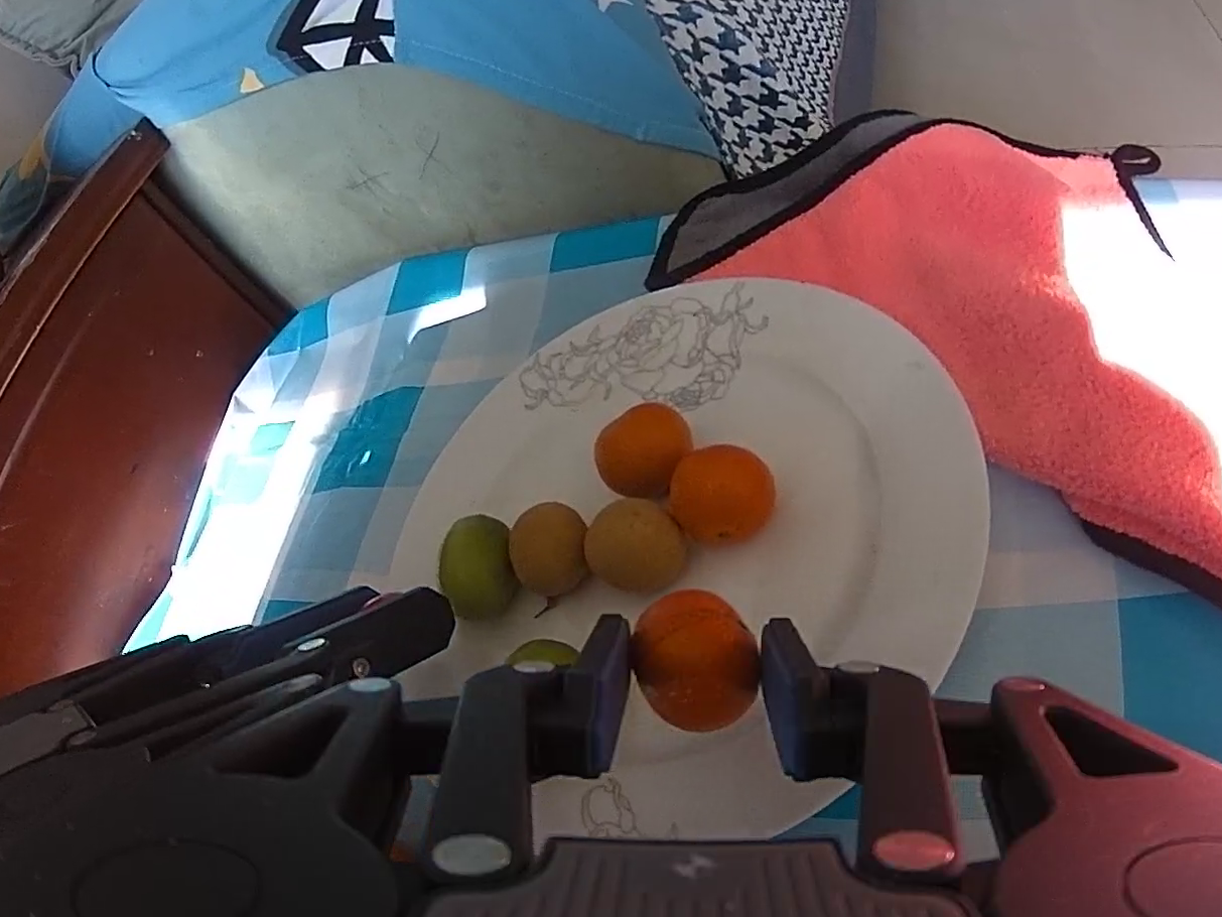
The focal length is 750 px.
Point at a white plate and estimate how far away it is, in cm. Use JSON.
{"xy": [871, 551], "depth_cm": 19.9}
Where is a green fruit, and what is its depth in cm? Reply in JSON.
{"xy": [474, 560], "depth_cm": 23.2}
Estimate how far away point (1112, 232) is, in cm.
19.9
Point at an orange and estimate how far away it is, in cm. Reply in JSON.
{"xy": [642, 446], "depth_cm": 22.7}
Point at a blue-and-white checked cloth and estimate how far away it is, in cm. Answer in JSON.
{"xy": [334, 432], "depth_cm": 35.9}
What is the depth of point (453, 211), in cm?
37.3
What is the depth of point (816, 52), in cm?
50.6
